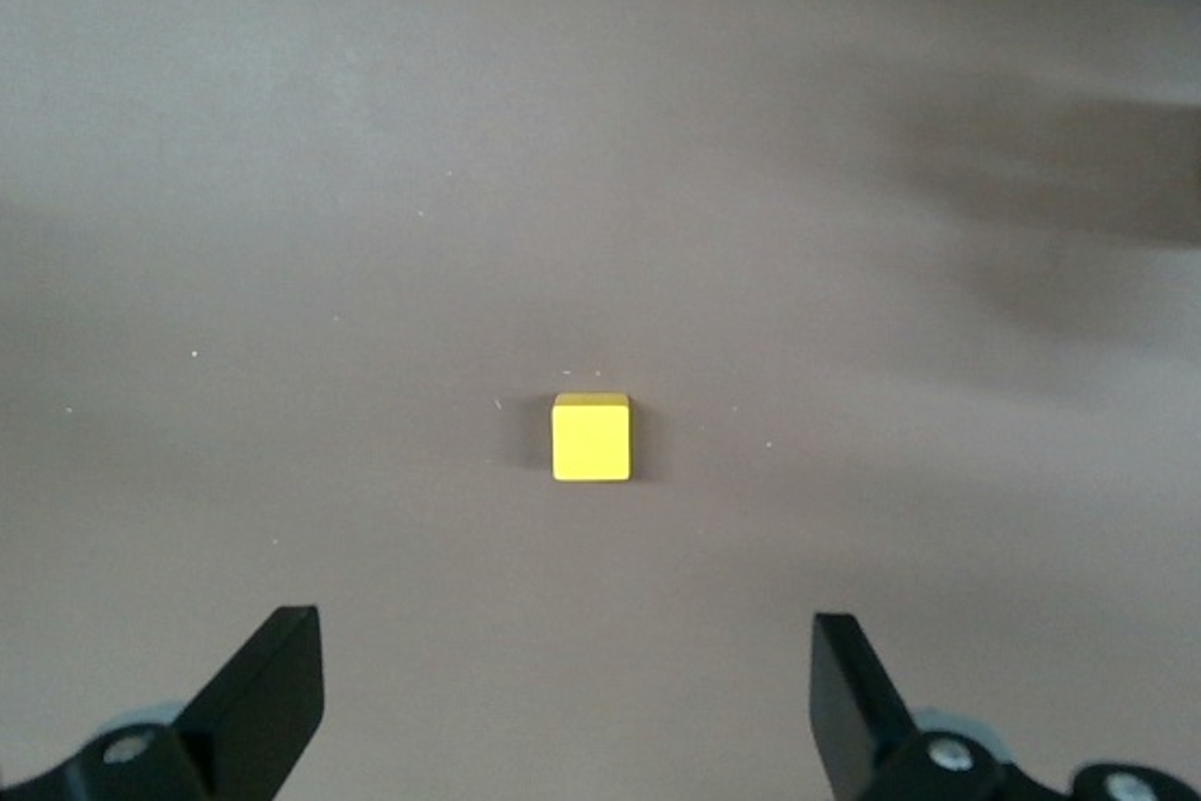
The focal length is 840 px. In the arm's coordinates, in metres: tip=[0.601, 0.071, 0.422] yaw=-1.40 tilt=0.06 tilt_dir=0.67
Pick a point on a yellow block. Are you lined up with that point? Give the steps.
Yellow block: pixel (588, 422)
Going straight down, the gripper lands at: (625, 375)
Gap right in the image ≈ -0.023 m
Gap up in the image ≈ -0.024 m
Image right, in the arm's axes = (cos(yaw), sin(yaw)) = (cos(-1.40), sin(-1.40)) = (0.170, -0.985)
Image up, in the arm's axes = (-sin(yaw), cos(yaw)) = (0.985, 0.170)
Move = gap right × image right + gap up × image up = -0.023 × (0.170, -0.985) + (-0.024) × (0.985, 0.170) = (-0.028, 0.019) m
Goal = tip + move = (0.601, 0.071) + (-0.028, 0.019) = (0.573, 0.090) m
Distance to move = √((-0.028)² + 0.019²) = 0.034 m
Lined up (within 0.02 m)? 0.034 ≥ 0.02, so no
